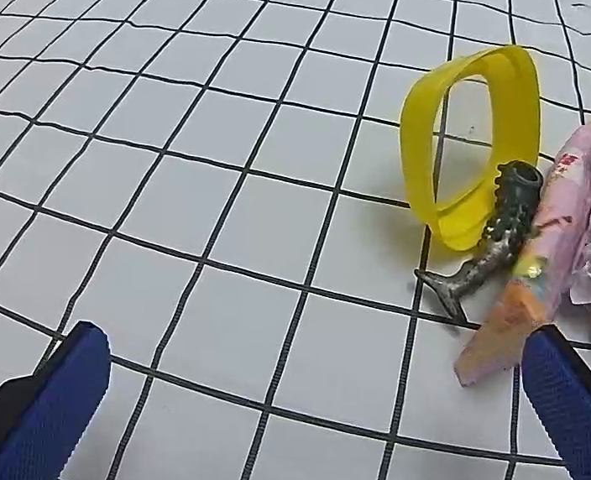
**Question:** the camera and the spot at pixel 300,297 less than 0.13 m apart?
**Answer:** Nope.

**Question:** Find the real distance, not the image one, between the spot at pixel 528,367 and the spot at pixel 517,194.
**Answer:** 0.095 m.

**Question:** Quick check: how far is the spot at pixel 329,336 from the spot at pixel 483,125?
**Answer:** 0.134 m.

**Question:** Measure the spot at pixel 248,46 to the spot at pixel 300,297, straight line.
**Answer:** 0.157 m.

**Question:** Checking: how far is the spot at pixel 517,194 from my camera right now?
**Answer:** 0.186 m.

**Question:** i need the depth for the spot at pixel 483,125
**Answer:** 0.234 m.

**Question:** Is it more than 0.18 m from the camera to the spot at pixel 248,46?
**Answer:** Yep.

